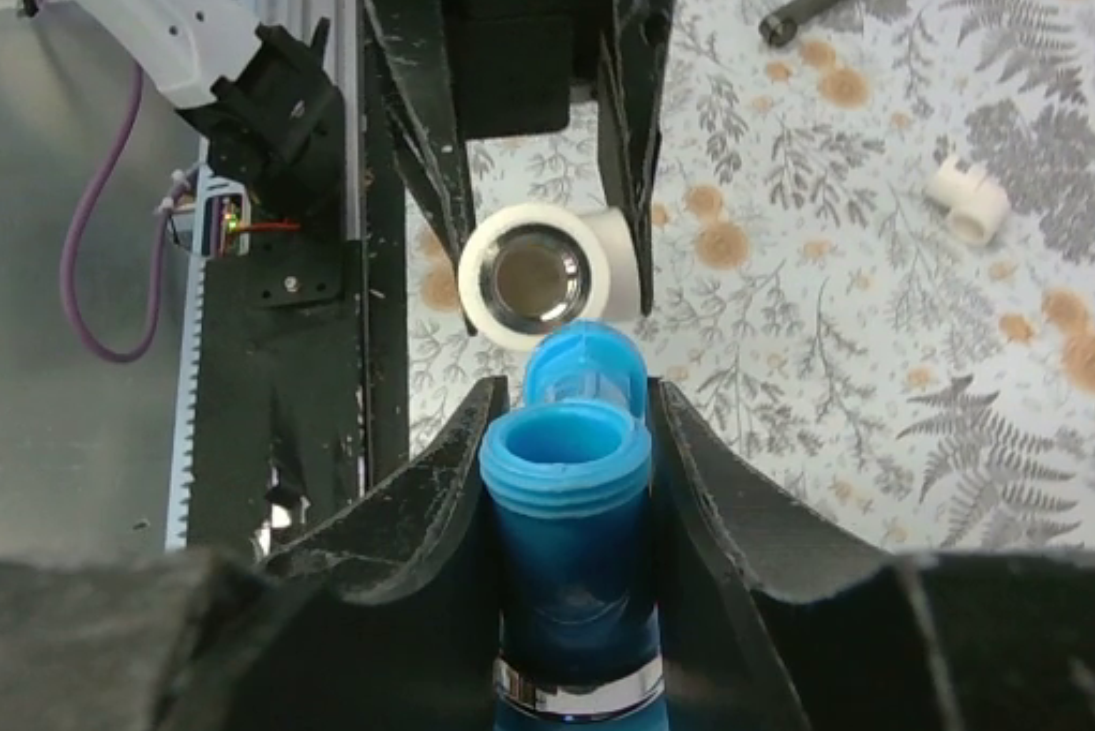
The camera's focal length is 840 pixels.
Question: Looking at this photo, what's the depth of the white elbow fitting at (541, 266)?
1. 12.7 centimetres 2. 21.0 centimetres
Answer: 2. 21.0 centimetres

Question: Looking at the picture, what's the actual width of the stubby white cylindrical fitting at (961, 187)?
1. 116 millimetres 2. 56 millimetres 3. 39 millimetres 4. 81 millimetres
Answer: 3. 39 millimetres

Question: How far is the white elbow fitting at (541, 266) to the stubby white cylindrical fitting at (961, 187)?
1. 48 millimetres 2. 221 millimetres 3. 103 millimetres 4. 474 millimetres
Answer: 4. 474 millimetres

